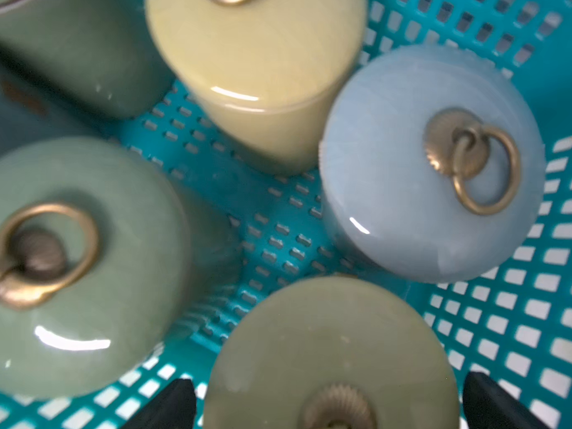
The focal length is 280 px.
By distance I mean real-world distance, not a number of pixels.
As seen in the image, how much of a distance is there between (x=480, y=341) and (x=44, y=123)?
228mm

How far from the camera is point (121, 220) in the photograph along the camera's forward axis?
0.314ft

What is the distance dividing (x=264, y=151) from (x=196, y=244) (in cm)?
5.8

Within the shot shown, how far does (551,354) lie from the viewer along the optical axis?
8.8 cm

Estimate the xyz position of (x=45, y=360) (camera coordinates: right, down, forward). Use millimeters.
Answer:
(-69, 40, 89)

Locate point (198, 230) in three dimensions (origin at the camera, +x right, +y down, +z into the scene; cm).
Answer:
(-3.2, 0.6, 11.0)

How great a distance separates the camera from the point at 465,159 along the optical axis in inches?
3.14

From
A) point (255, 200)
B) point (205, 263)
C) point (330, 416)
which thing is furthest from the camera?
point (255, 200)

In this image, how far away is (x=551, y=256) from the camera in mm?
104

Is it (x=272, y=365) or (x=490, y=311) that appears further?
(x=490, y=311)

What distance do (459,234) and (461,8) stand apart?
11.4cm

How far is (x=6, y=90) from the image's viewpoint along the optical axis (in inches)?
5.29

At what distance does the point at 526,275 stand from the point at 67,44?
225mm

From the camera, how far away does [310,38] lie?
10.1 centimetres

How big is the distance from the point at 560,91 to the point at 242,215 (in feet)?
0.604

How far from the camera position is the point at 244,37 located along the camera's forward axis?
0.328 feet

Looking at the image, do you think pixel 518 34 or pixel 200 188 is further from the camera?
pixel 200 188

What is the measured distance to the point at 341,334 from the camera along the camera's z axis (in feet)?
0.245

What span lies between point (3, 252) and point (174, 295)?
0.044m

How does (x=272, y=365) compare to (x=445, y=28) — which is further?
(x=445, y=28)

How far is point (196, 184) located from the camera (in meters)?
0.194

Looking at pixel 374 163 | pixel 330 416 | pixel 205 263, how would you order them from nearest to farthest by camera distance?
pixel 330 416
pixel 374 163
pixel 205 263

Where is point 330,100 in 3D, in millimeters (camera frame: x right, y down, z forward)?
(18, -41, 108)
